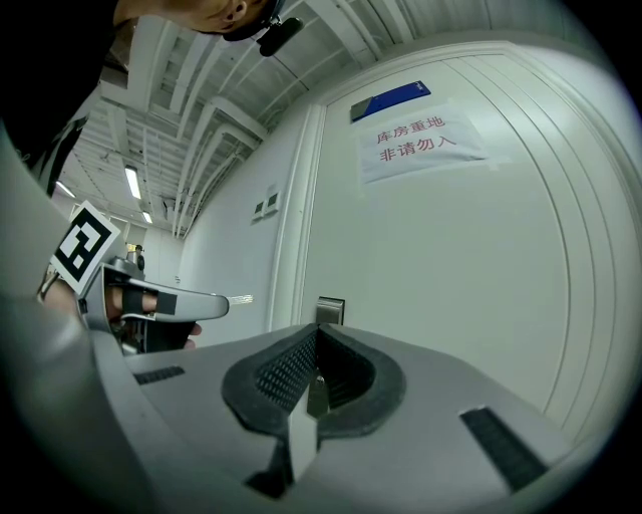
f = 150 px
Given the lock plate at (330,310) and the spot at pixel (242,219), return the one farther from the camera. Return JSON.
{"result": "spot at pixel (242,219)"}

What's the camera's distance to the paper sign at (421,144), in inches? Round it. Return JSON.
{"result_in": 11}

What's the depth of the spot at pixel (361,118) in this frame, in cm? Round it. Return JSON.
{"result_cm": 41}

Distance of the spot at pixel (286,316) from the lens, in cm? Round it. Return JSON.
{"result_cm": 39}

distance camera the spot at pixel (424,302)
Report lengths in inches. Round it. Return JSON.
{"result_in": 9}

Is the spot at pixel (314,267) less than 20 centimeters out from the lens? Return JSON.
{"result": false}

